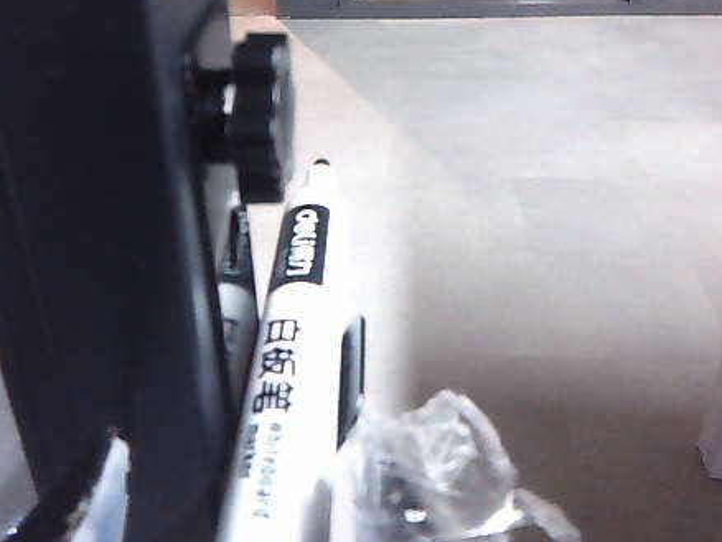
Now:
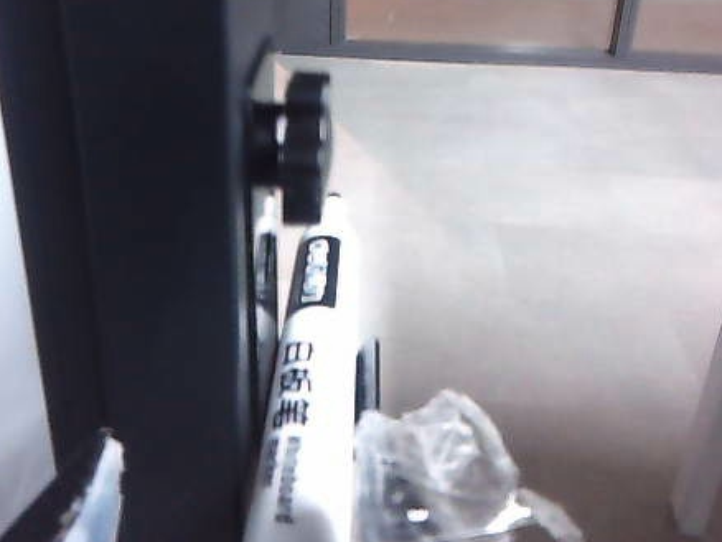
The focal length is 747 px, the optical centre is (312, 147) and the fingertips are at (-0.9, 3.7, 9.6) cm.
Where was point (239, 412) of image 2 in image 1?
[204, 399]
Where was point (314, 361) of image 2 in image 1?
[298, 341]
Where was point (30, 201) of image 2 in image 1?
out of view
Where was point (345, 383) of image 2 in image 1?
[330, 365]
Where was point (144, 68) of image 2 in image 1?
[56, 40]
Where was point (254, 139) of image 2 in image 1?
[200, 110]
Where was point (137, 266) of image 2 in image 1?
[78, 252]
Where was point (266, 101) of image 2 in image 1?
[213, 68]
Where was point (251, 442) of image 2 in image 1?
[225, 428]
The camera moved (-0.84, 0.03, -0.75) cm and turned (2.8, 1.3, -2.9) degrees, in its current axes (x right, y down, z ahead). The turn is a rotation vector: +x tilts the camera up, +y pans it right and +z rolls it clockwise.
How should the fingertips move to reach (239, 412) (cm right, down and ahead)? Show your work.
Match in image 1: (204, 399)
Lens distortion: small
With the camera's turn undone = (204, 399) rotated by (-2.8, -1.3, 2.9) degrees = (171, 435)
Disparity in x = 171 - 239 = -68 px
Pixels from centre = 171 - 312 = -141 px
Depth = (focal length * move right - pixels from centre * move ahead) / disparity = (747 * (-0.84) - (-141) * (-0.75)) / (-68) = (-627.48 - 105.75) / (-68) = -733.23 / (-68) = 10.8 cm
Right of the camera = (x - centre x) * depth / focal length = (239 - 312) * 10.8 / 747 = -1.1 cm
Down from the camera = (y - centre y) * depth / focal length = (412 - 147) * 10.8 / 747 = 3.8 cm
Offset = (right, down, depth) - fingertips = (-1.1, 3.8, 10.8) - (-0.9, 3.7, 9.6) = (-0.2, 0.1, 1.2) cm
Between the fingers? maybe
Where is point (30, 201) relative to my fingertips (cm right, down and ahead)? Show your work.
Match in image 1: out of view, so can't triangulate
Depth by eye ≈ 10.3 cm
Right of the camera = (x - centre x) * depth / focal length = (30 - 312) * 10.3 / 747 = -3.9 cm
Down from the camera = (y - centre y) * depth / focal length = (201 - 147) * 10.3 / 747 = 0.7 cm
Offset = (right, down, depth) - fingertips = (-3.9, 0.7, 10.3) - (-0.9, 3.7, 9.6) = (-3.0, -3.0, 0.7) cm
Between the fingers? no
